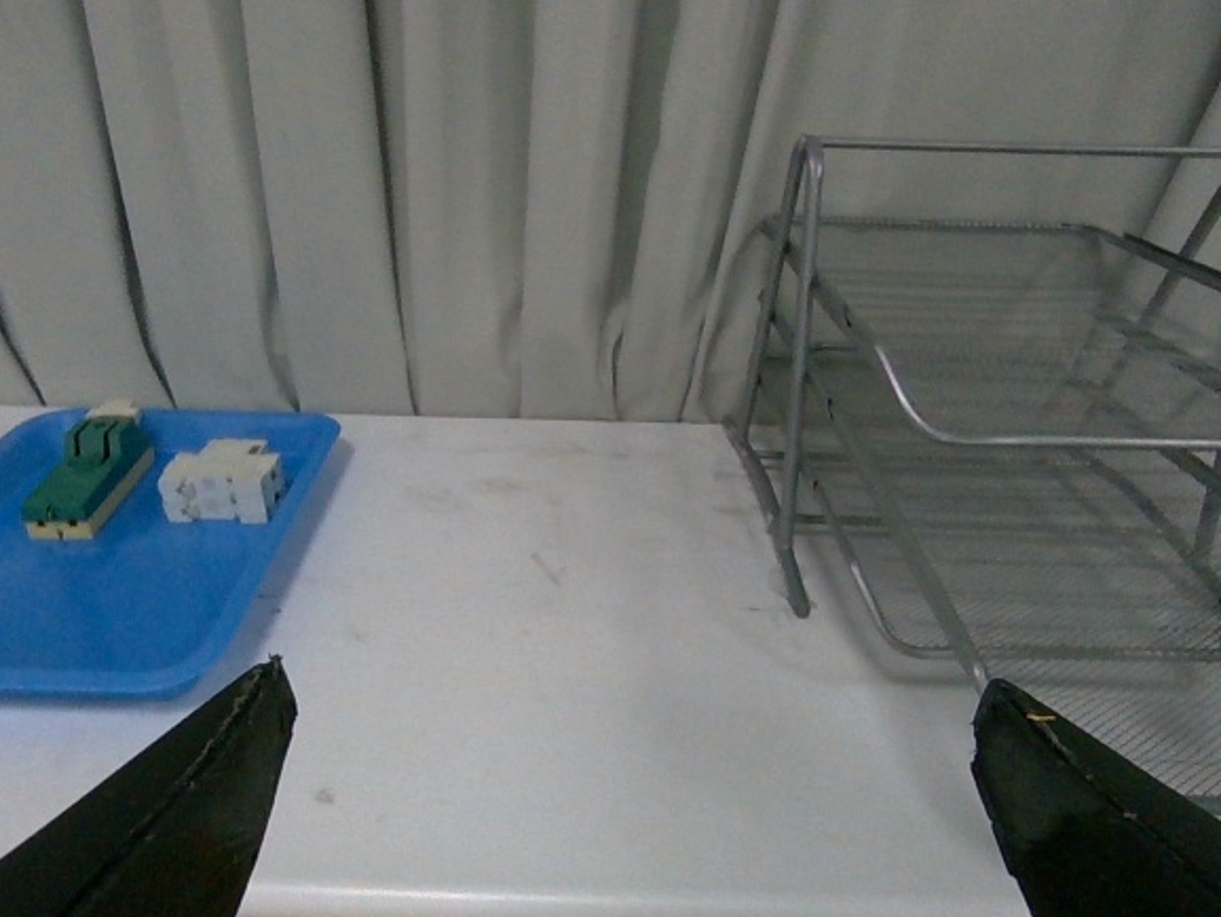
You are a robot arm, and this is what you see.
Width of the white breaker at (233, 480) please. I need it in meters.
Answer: About 0.087 meters, judging by the image.
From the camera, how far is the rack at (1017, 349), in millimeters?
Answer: Approximately 698 millimeters.
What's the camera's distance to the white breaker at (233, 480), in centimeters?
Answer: Around 60.7 centimeters.
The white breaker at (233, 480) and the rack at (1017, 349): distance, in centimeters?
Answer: Close to 63.5 centimeters.
